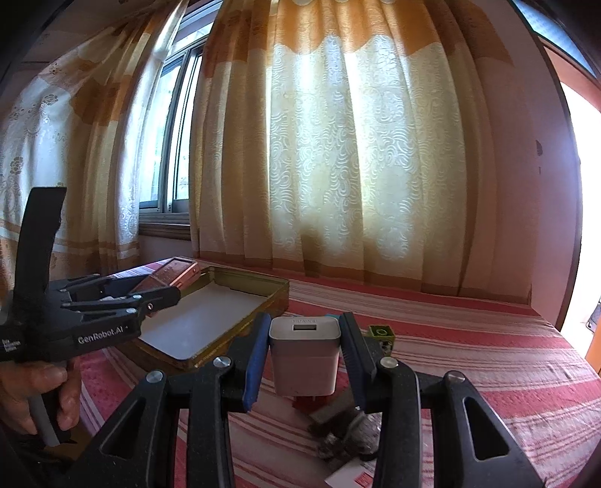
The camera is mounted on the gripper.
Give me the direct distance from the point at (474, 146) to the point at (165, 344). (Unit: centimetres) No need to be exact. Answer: 72 cm.
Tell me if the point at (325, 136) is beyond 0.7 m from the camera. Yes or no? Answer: No.
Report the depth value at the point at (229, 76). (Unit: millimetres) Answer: 550 mm.
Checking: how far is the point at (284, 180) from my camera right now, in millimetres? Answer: 570 mm.
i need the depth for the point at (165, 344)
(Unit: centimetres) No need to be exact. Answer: 26 cm.
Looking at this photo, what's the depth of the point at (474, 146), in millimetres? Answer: 386 mm.
